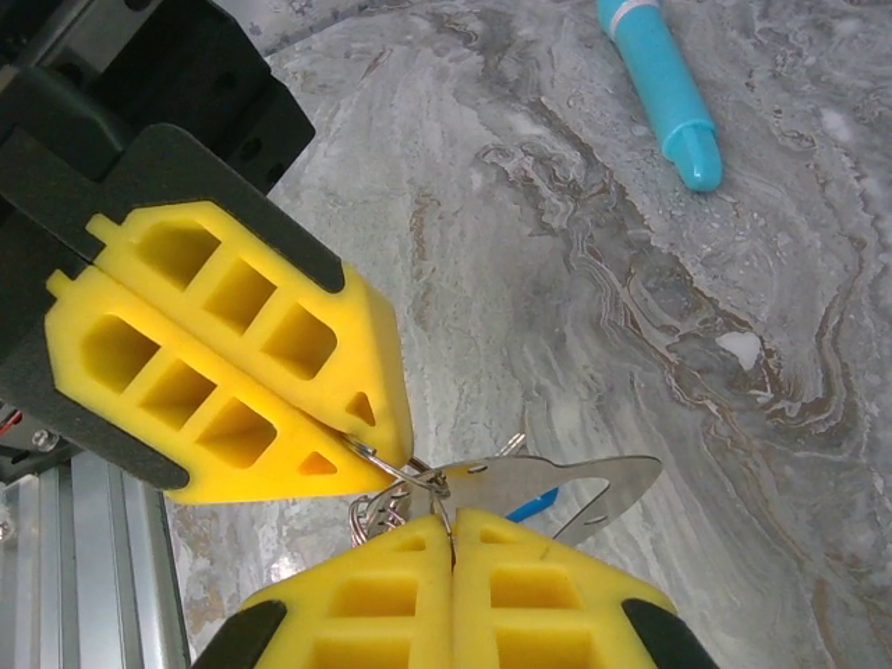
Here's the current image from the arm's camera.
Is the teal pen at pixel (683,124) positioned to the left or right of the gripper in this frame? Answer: Right.
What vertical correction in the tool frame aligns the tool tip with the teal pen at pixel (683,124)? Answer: Up by 4.8 centimetres.
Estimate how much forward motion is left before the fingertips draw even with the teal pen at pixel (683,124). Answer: About 27.1 centimetres.
